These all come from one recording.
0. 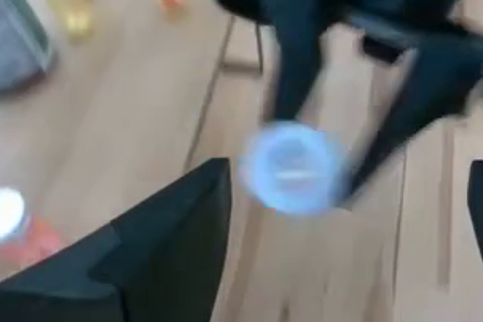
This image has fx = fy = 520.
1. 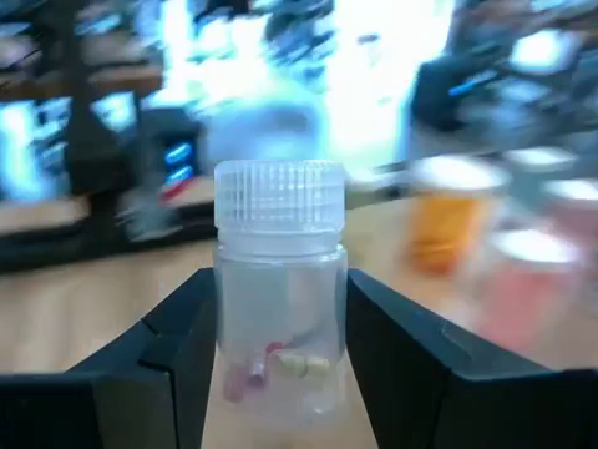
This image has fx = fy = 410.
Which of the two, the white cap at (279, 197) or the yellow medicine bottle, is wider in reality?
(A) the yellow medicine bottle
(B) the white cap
(A)
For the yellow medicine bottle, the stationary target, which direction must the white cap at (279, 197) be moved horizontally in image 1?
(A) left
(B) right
(B)
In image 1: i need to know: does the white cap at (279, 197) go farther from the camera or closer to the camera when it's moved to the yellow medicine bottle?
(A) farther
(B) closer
(A)
